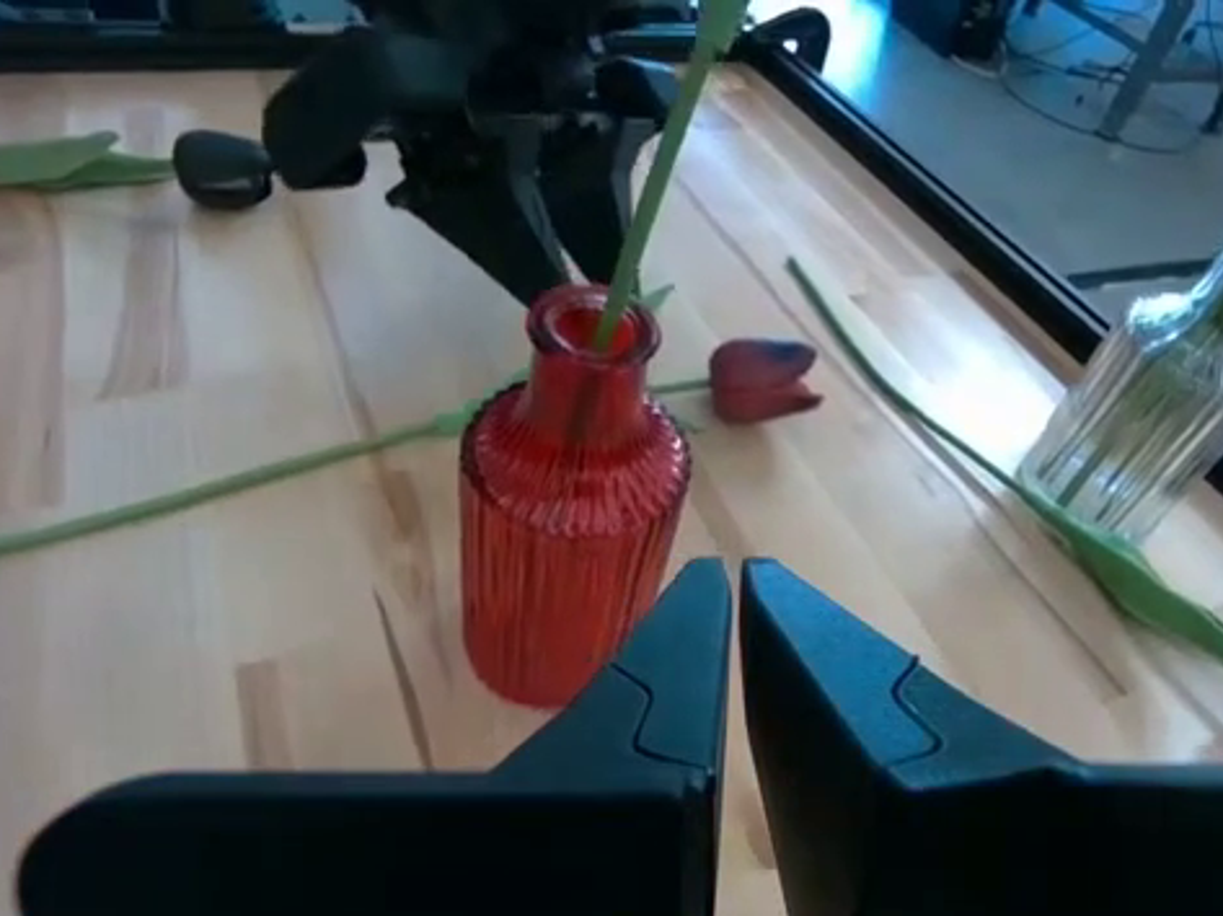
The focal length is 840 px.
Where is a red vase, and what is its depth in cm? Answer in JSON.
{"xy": [575, 443], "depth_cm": 19.3}
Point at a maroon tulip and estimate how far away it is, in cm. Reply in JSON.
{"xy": [758, 366], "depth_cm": 33.9}
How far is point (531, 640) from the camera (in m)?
0.229
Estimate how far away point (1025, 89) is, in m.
3.157
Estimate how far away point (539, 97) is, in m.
0.286
